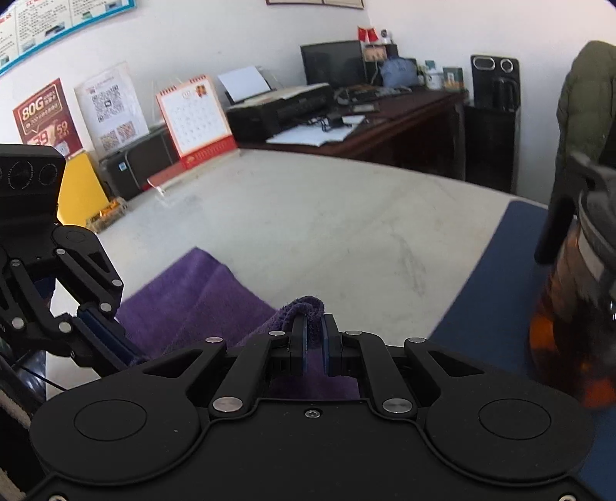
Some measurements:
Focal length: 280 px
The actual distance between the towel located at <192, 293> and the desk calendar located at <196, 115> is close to 590 mm.
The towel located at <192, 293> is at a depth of 323 mm.
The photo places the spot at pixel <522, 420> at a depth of 41 mm.
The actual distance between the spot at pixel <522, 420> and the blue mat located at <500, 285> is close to 243 mm.
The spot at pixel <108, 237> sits 594 mm from the camera.
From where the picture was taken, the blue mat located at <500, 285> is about 239 mm away.
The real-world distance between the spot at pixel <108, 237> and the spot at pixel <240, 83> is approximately 890 mm.
